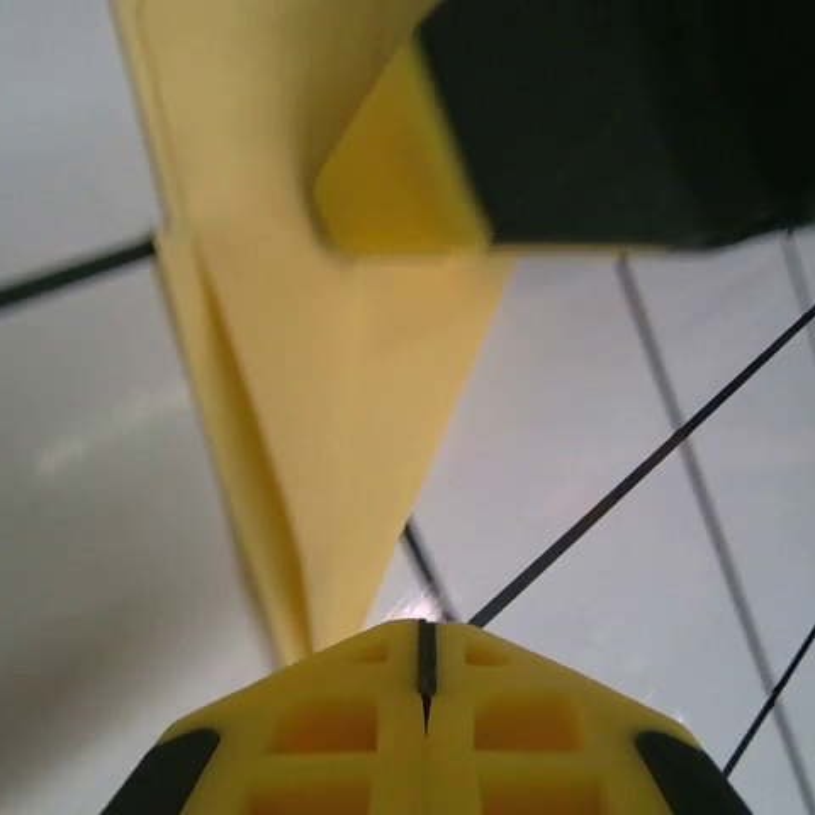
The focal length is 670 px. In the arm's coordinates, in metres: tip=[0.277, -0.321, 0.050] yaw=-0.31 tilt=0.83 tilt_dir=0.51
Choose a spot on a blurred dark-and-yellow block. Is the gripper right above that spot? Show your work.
Blurred dark-and-yellow block: at (591, 119)
Where the gripper would land: (293, 611)
Error right in the picture ≈ 0.021 m
Error up in the picture ≈ 0.080 m
Picture right, in the arm's axes = (cos(yaw), sin(yaw)) = (cos(-0.31), sin(-0.31)) = (0.952, -0.305)
Picture up, in the arm's axes = (-sin(yaw), cos(yaw)) = (0.305, 0.952)
Move = error right * picture right + error up * picture up = 0.021 * (0.952, -0.305) + 0.080 * (0.305, 0.952) = (0.044, 0.070) m
Target = tip + move = (0.277, -0.321) + (0.044, 0.070) = (0.321, -0.251) m
Distance to move = sqrt(0.044^2 + 0.070^2) = 0.083 m
Lined up (within 0.02 m)? 0.083 >= 0.02, so no
